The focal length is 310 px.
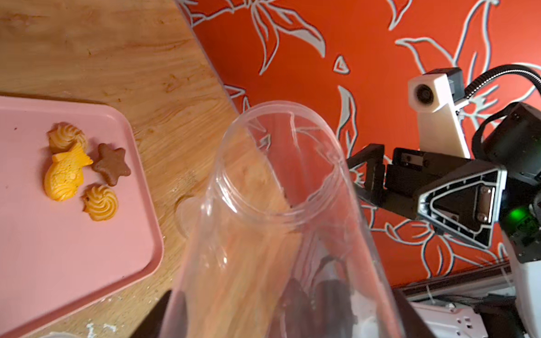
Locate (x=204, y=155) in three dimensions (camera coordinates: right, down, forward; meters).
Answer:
(-0.123, -0.026, 0.585)

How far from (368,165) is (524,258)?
22.3 cm

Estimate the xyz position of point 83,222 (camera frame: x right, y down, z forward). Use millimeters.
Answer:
(-215, 55, 369)

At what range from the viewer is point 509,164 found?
344 millimetres

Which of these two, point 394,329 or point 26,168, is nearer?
point 394,329

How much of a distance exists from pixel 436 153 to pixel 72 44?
1.634 ft

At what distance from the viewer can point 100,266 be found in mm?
370

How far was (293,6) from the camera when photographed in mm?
677

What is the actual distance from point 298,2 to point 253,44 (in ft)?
0.470

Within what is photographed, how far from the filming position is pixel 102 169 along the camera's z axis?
1.279 feet

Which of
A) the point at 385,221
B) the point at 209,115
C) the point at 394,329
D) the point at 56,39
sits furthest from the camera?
the point at 385,221

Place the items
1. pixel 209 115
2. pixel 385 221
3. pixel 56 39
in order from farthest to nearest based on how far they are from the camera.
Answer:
pixel 385 221 → pixel 209 115 → pixel 56 39

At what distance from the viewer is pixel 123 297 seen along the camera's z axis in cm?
38.3

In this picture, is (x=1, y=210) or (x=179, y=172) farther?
(x=179, y=172)

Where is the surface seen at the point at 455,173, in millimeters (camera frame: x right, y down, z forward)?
(171, 3, 285)

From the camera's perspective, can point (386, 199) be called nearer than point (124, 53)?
Yes

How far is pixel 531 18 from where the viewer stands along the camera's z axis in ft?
1.780

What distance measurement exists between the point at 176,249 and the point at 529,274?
471 millimetres

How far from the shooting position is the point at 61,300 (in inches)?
12.97

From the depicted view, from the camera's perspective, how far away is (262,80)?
0.774 meters

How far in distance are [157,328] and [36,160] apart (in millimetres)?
353

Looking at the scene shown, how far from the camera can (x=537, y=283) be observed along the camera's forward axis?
41.0 centimetres

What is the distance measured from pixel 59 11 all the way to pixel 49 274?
0.336m
